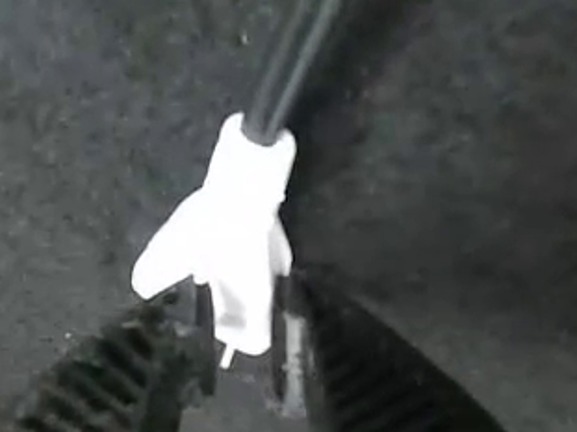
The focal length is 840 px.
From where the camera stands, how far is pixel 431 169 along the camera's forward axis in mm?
115

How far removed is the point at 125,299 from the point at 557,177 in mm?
81

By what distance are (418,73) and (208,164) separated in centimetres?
3.6

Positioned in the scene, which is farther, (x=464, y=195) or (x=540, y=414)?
(x=540, y=414)

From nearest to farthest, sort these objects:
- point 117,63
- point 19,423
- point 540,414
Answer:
point 19,423, point 117,63, point 540,414

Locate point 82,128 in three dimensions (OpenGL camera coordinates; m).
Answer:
(-0.032, 0.013, -0.128)

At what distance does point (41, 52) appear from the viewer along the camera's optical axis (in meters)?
0.120

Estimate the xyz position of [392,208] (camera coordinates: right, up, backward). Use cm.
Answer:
(1.5, 0.1, -12.2)

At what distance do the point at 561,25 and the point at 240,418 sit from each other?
0.106m

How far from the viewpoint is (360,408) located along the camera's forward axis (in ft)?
0.335

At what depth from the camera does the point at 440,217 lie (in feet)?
0.394

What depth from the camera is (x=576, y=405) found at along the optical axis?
140 millimetres

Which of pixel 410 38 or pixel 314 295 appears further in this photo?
pixel 314 295

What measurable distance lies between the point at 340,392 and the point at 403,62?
4.2cm

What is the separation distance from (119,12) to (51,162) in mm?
34

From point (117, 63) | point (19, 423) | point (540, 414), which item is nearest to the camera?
point (19, 423)

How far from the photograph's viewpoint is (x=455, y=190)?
11.6 centimetres

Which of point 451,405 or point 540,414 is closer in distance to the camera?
point 451,405

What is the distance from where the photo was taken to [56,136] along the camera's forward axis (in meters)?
0.131

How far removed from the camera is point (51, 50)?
11.9 centimetres

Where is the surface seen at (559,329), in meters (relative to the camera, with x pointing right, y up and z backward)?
(0.041, -0.017, -0.129)

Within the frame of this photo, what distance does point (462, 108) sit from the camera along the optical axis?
0.351 feet

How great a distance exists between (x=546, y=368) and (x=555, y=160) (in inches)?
1.65
